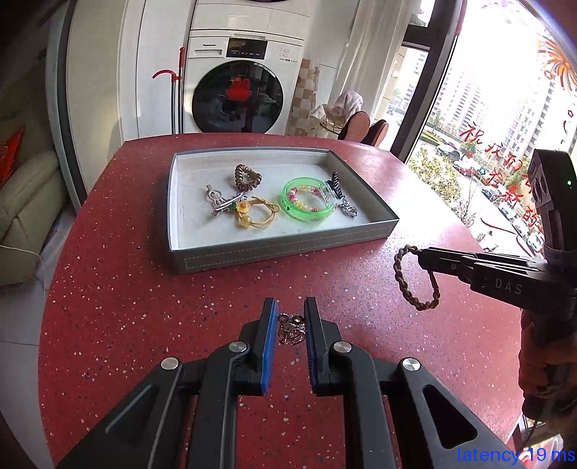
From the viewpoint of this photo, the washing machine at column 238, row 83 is 882 millimetres away.
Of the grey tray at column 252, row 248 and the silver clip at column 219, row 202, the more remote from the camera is the silver clip.
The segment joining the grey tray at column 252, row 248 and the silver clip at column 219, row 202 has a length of 103 millimetres.
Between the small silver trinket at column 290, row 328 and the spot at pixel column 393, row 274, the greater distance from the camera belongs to the spot at pixel column 393, row 274.
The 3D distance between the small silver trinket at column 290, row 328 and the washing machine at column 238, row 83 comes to 1188 millimetres.
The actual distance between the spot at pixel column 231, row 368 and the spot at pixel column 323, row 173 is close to 387 millimetres.
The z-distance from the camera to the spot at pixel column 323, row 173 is 398 millimetres.
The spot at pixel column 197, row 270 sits 207 millimetres from the camera.
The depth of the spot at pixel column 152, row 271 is 198 millimetres.
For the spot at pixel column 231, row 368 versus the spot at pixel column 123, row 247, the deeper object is the spot at pixel column 123, row 247.
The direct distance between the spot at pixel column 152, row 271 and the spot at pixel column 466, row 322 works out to 404 millimetres.
